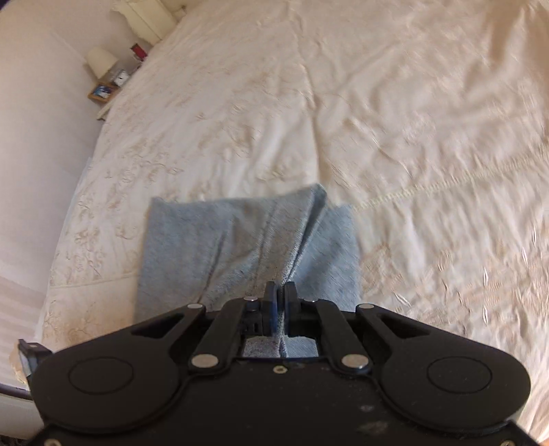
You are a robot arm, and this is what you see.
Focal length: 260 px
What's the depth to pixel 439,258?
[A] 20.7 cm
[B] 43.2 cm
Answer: [A]
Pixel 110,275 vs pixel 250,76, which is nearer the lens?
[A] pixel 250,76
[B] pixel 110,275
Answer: [B]
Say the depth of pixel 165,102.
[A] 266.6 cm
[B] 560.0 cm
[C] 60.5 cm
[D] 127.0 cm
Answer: [C]
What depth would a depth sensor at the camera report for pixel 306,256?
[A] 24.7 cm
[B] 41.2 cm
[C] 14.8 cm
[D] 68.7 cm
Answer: [A]
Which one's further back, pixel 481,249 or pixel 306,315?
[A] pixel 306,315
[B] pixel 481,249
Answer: [B]
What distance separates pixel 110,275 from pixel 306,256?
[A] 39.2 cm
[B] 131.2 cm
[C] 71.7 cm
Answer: [A]
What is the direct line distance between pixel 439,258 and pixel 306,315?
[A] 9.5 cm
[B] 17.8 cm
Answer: [B]
